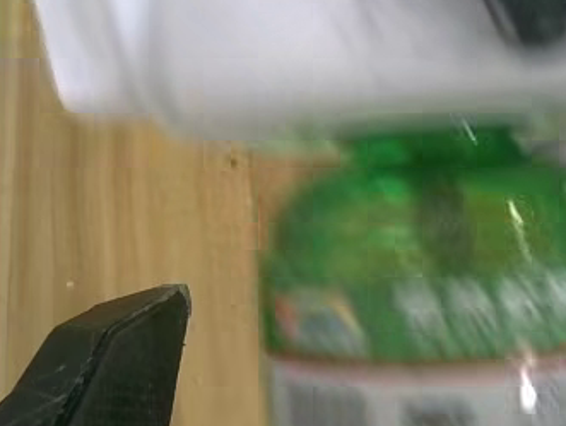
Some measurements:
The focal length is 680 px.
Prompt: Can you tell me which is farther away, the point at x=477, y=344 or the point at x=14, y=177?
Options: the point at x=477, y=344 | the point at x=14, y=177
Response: the point at x=14, y=177

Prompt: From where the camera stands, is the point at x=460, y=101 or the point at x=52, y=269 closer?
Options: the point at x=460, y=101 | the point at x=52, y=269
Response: the point at x=460, y=101

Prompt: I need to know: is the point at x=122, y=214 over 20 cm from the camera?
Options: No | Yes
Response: Yes

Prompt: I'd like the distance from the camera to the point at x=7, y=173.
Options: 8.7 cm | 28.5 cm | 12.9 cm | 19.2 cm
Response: 28.5 cm

